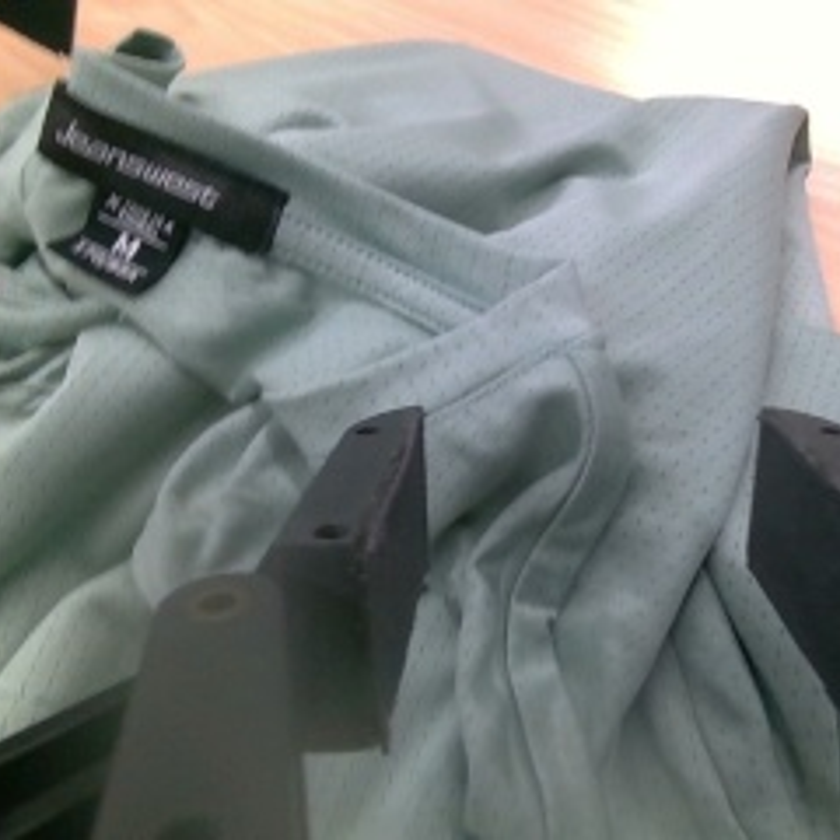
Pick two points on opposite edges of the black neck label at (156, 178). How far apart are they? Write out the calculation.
True size ≈ 1.6 cm
Edges: (145, 203), (174, 143)
Size in pixels = √((174 - 145)² + (203 - 143)²) = 67 px
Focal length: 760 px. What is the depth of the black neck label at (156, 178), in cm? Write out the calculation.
Depth = focal length × true size / size in pixels = 760 × 1.6 / 67 = 18.1 cm
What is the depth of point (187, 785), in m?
0.046
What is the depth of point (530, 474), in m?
0.133
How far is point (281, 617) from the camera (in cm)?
6.1
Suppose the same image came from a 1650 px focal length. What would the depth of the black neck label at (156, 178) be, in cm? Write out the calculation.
Depth = focal length × true size / size in pixels = 1650 × 1.6 / 67 = 39.4 cm
